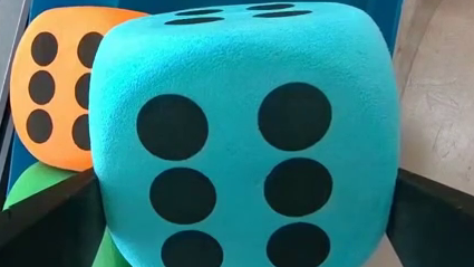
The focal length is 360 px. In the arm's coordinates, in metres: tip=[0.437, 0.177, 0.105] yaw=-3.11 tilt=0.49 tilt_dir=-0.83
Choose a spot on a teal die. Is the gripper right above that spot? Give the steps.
Teal die: pixel (244, 151)
Spot straight below the gripper: (245, 177)
Offset right in the picture ≈ 0.005 m
Offset up in the picture ≈ 0.010 m
Picture right, in the arm's axes = (cos(yaw), sin(yaw)) = (cos(-3.11), sin(-3.11)) = (-1.000, -0.032)
Picture up, in the arm's axes = (-sin(yaw), cos(yaw)) = (0.032, -1.000)
Move = offset right × picture right + offset up × picture up = 0.005 × (-1.000, -0.032) + 0.010 × (0.032, -1.000) = (-0.005, -0.010) m
Target = tip + move = (0.437, 0.177) + (-0.005, -0.010) = (0.432, 0.167) m
Length of the move = √((-0.005)² + (-0.010)²) = 0.011 m
Lined up (within 0.02 m)? 0.011 < 0.02, so yes
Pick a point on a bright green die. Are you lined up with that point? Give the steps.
Bright green die: pixel (36, 178)
Spot straight below the gripper: (245, 177)
Offset right in the picture ≈ -0.116 m
Offset up in the picture ≈ -0.012 m
Picture right, in the arm's axes = (cos(yaw), sin(yaw)) = (cos(-3.11), sin(-3.11)) = (-1.000, -0.032)
Picture up, in the arm's axes = (-sin(yaw), cos(yaw)) = (0.032, -1.000)
Move = offset right × picture right + offset up × picture up = -0.116 × (-1.000, -0.032) + (-0.012) × (0.032, -1.000) = (0.116, 0.016) m
Target = tip + move = (0.437, 0.177) + (0.116, 0.016) = (0.553, 0.193) m
Length of the move = √(0.116² + 0.016²) = 0.117 m
Lined up (within 0.02 m)? 0.117 ≥ 0.02, so no
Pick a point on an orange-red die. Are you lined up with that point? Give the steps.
Orange-red die: pixel (58, 83)
Spot straight below the gripper: (245, 177)
Offset right in the picture ≈ -0.100 m
Offset up in the picture ≈ 0.035 m
Picture right, in the arm's axes = (cos(yaw), sin(yaw)) = (cos(-3.11), sin(-3.11)) = (-1.000, -0.032)
Picture up, in the arm's axes = (-sin(yaw), cos(yaw)) = (0.032, -1.000)
Move = offset right × picture right + offset up × picture up = -0.100 × (-1.000, -0.032) + 0.035 × (0.032, -1.000) = (0.101, -0.032) m
Target = tip + move = (0.437, 0.177) + (0.101, -0.032) = (0.538, 0.145) m
Length of the move = √(0.101² + (-0.032)²) = 0.106 m
Lined up (within 0.02 m)? 0.106 ≥ 0.02, so no
